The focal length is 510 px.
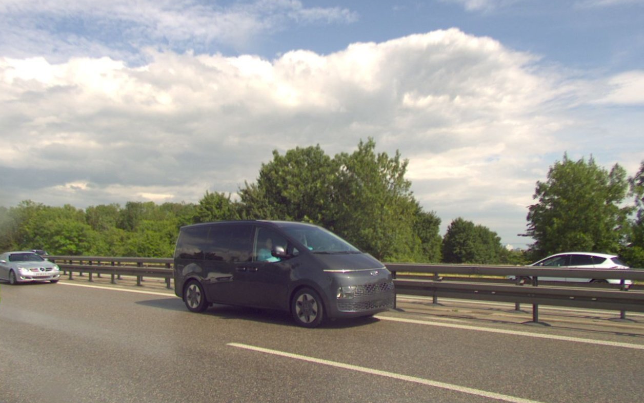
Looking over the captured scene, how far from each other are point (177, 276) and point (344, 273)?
4182 millimetres

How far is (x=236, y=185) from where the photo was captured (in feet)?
176

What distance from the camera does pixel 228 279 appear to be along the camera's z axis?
33.2 feet

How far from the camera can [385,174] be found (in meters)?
42.7

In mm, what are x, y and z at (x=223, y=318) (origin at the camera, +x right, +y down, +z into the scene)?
(-1978, 2259, 9970)

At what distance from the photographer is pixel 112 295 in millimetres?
14815

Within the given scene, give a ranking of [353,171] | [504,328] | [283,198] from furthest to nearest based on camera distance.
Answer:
1. [283,198]
2. [353,171]
3. [504,328]

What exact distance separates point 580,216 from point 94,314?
29316mm

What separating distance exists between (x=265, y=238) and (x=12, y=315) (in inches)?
227

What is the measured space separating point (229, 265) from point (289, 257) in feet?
5.26

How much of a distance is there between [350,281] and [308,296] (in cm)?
85

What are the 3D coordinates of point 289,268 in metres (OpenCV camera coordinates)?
(-0.60, 1.17, 9.19)

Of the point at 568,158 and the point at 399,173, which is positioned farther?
the point at 399,173

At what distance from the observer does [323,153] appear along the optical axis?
51434mm

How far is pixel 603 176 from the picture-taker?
33845 mm

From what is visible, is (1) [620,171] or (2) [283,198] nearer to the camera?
(1) [620,171]

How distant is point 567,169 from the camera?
32.4 m

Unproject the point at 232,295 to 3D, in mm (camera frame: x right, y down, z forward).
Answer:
(-1805, 1837, 10086)

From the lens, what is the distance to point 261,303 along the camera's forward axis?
952 cm

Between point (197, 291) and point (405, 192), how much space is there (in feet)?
114

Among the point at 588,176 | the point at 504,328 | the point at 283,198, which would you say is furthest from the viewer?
the point at 283,198

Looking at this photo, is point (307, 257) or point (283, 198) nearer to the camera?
point (307, 257)

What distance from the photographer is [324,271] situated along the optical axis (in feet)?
29.9
